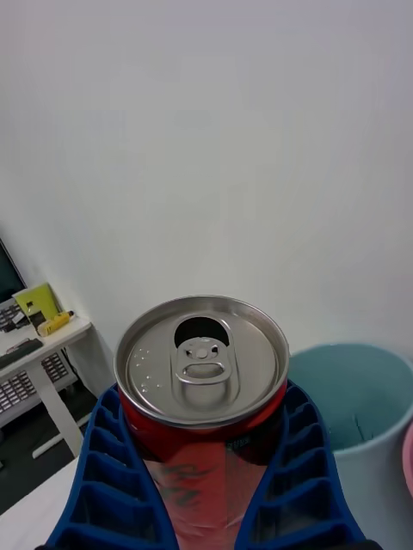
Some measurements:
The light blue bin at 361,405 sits 15 in from the camera.
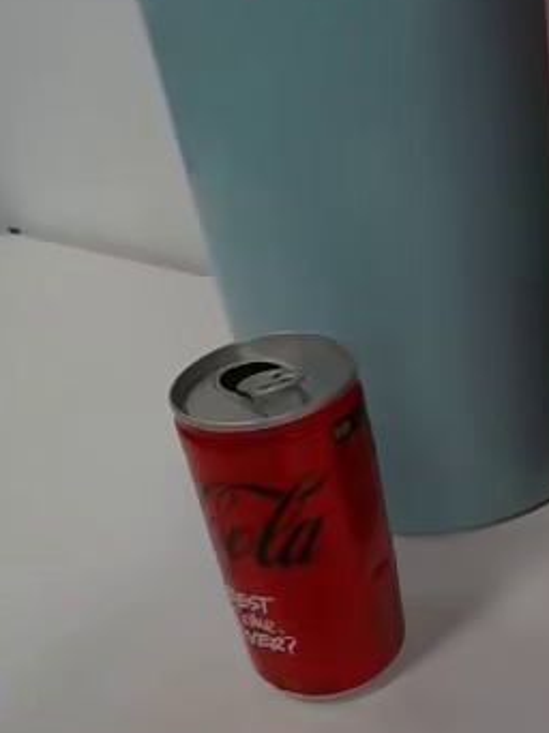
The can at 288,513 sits 9 in from the camera.
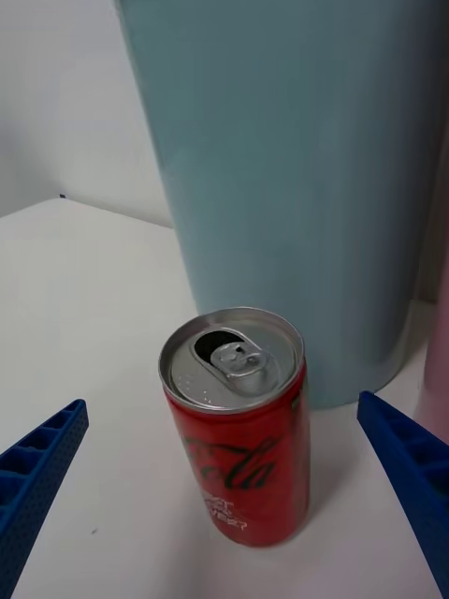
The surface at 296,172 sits 6 in from the camera.
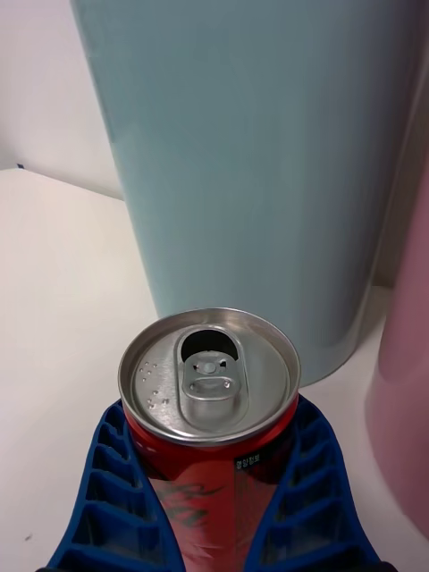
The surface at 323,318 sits 7 in from the camera.
